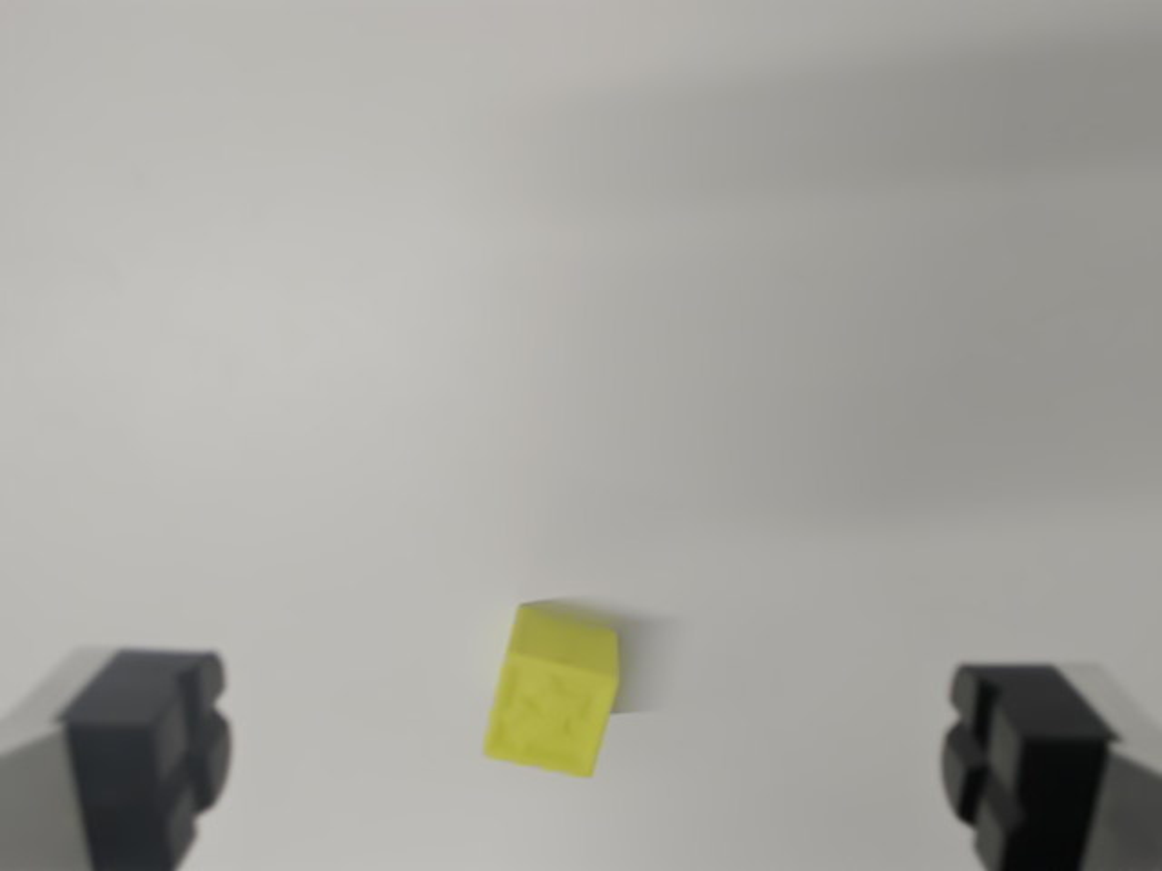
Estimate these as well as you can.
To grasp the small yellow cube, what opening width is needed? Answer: 5.7 centimeters
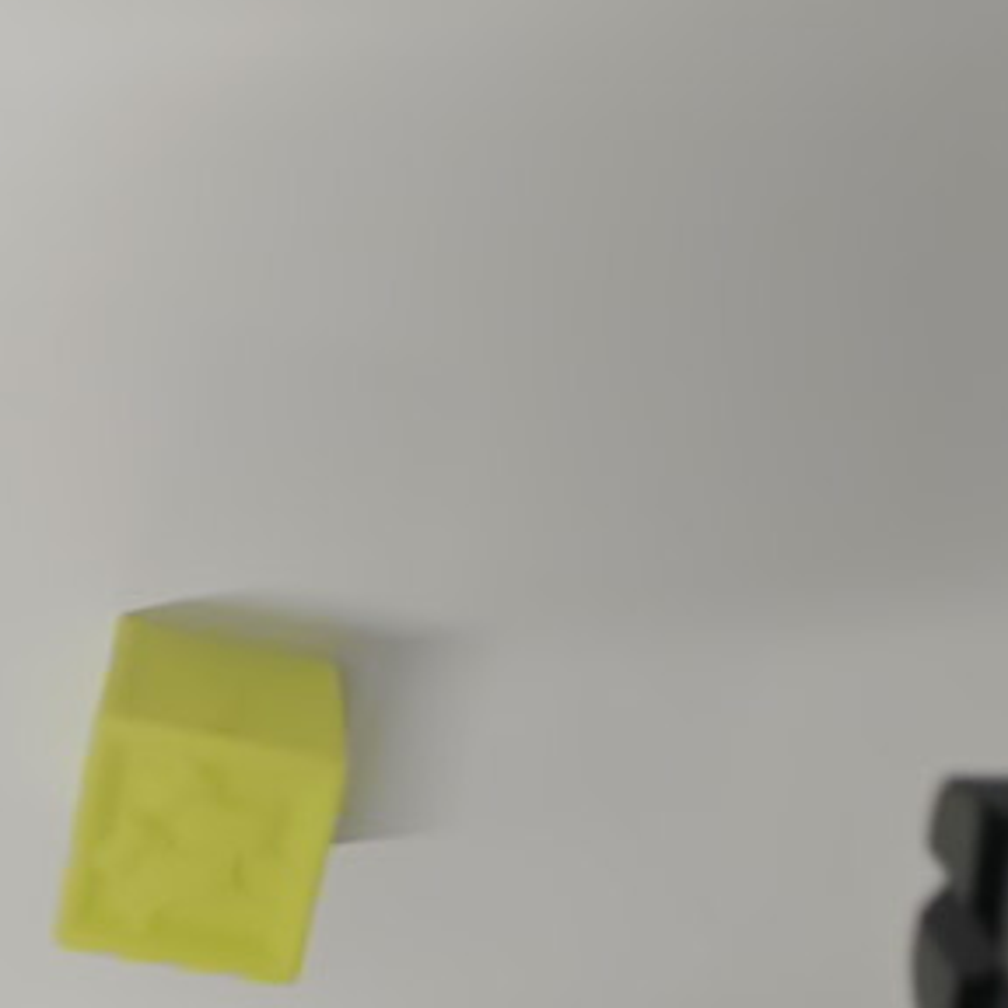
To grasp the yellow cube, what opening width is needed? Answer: 5.6 centimeters
